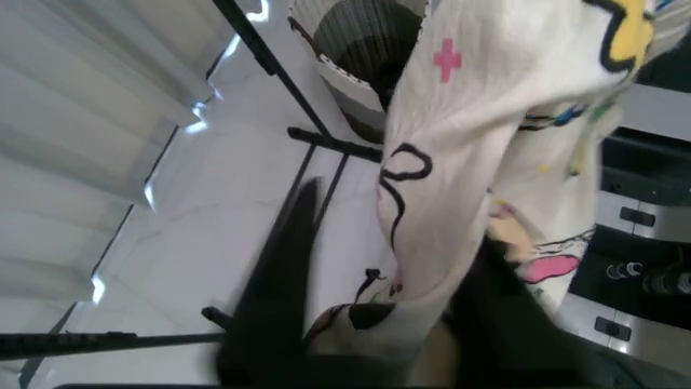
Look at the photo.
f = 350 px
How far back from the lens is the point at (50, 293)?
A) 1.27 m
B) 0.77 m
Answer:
A
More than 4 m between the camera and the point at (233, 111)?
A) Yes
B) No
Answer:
B
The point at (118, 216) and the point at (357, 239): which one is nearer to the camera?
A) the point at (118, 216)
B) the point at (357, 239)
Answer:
B
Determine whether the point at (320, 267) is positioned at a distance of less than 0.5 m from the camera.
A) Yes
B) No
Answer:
B
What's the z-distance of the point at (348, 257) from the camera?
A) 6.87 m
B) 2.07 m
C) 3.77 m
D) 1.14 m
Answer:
D
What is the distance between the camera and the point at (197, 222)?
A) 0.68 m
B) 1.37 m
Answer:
B
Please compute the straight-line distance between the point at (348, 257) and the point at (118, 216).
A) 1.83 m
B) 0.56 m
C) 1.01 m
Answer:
C
